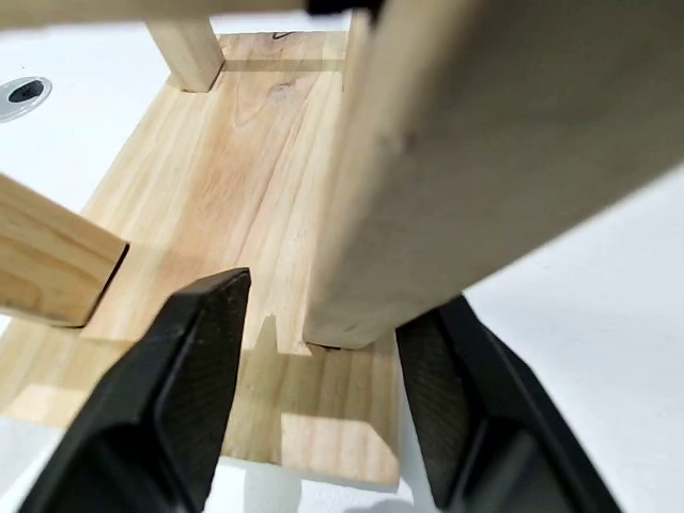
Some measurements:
<question>Tell me the distance from the camera to the spot at (179, 214).</question>
<answer>15.3 cm.</answer>
<question>Compared with the spot at (289, 284), is the spot at (439, 484) farther from the camera? Answer yes or no.</question>
<answer>No.</answer>
<question>I'm trying to tell which is farther from the camera, the spot at (485, 220) or the spot at (606, 373).</question>
<answer>The spot at (606, 373).</answer>
<question>Tell me the distance from the camera to the spot at (374, 487).</question>
<answer>10.3 cm.</answer>
<question>In this picture, how far from the camera is the spot at (275, 247)?</question>
<answer>14.0 cm.</answer>
<question>How far do you reckon the spot at (179, 214) is from the spot at (606, 373)?</question>
<answer>18.8 cm.</answer>
<question>How far is the spot at (289, 284) from the spot at (275, 247)?</question>
<answer>2.1 cm.</answer>
